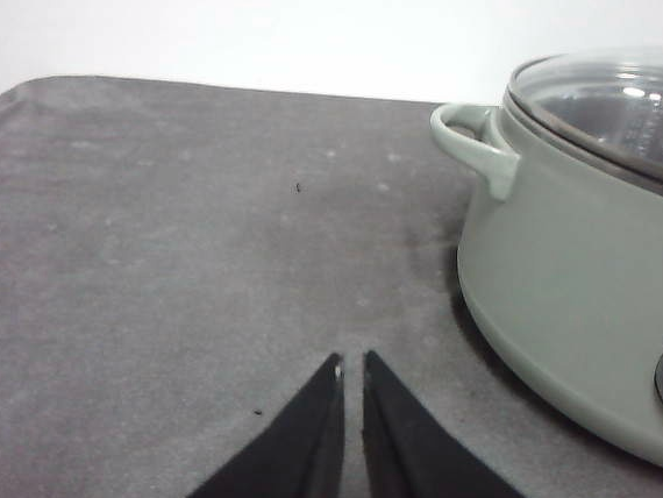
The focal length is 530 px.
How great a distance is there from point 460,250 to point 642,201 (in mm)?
140

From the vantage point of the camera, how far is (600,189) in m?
0.203

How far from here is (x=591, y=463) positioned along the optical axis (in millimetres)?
247

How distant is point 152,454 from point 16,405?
74mm

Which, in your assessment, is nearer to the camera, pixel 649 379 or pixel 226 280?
pixel 649 379

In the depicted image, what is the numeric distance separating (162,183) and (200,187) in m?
0.034

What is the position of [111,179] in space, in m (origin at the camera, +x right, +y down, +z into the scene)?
(-0.187, -0.059, 0.463)

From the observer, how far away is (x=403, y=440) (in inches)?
3.44

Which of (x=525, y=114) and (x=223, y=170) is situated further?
(x=223, y=170)

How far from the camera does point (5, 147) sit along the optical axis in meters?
0.506

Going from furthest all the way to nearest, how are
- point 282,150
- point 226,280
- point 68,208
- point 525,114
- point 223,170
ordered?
1. point 282,150
2. point 223,170
3. point 68,208
4. point 226,280
5. point 525,114

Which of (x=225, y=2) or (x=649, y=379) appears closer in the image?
(x=649, y=379)

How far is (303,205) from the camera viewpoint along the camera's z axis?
448mm

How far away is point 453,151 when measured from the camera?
0.257 meters

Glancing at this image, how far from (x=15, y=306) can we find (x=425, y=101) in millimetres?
568

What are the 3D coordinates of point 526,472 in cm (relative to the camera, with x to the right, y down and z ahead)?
(8.9, 10.3, 24.1)

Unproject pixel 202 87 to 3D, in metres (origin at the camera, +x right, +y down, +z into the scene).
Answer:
(-0.171, -0.215, 0.713)

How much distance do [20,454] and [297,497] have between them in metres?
0.218

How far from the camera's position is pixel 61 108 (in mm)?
602

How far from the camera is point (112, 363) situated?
11.26 inches

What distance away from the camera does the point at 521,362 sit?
262mm

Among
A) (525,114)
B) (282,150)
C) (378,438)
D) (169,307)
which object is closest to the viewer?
(378,438)

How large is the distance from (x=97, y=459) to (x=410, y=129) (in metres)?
0.497
